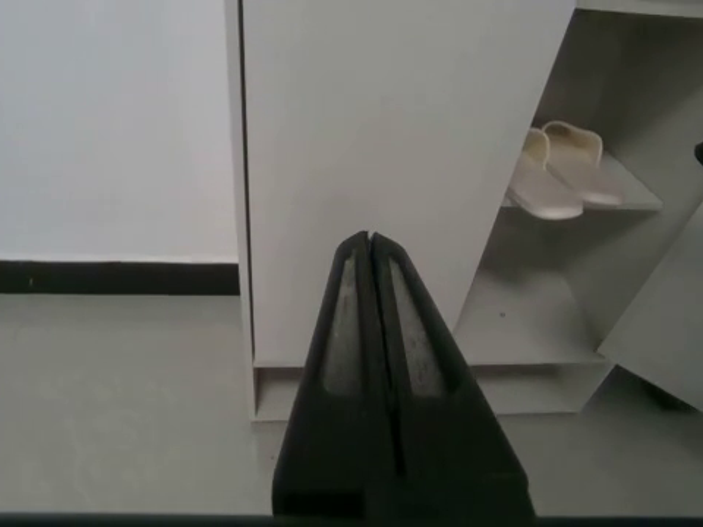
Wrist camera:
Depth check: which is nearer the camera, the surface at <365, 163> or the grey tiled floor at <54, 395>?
Pretty sure it's the surface at <365, 163>.
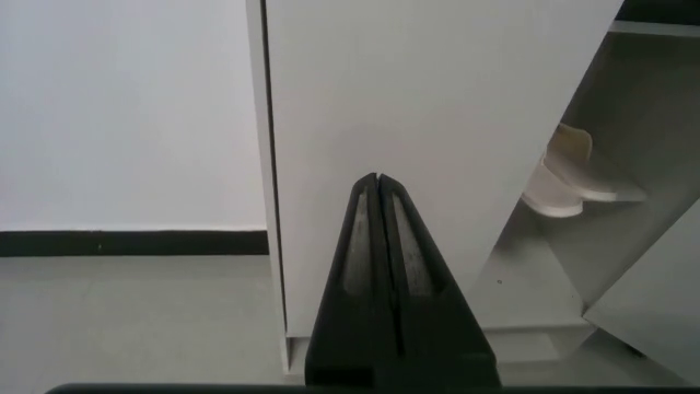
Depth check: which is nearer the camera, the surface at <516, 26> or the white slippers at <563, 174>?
Pretty sure it's the surface at <516, 26>.
